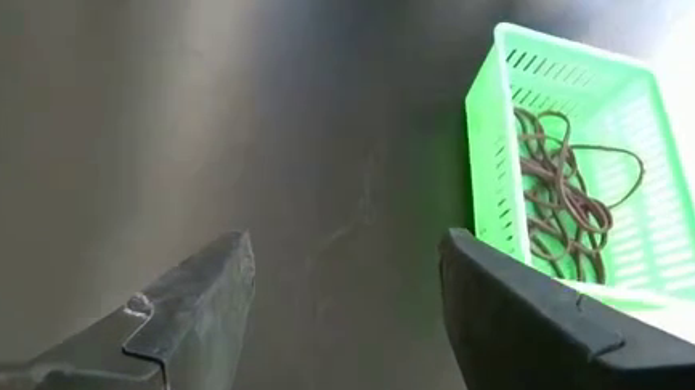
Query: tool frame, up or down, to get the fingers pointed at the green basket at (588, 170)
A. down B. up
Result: A. down
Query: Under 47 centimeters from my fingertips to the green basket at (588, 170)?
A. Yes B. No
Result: A. Yes
